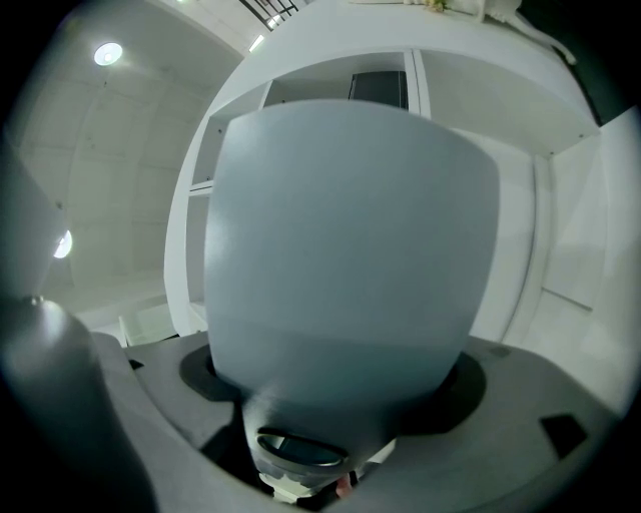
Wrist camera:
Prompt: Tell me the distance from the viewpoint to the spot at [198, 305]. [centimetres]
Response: 47.2cm

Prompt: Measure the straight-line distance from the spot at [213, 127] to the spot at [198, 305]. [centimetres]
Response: 66.2cm

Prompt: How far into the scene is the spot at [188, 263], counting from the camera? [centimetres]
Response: 45.5cm

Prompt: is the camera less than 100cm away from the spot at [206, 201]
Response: yes

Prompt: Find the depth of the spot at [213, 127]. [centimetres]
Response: 38.3cm

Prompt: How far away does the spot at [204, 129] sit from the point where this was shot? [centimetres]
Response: 36.2cm

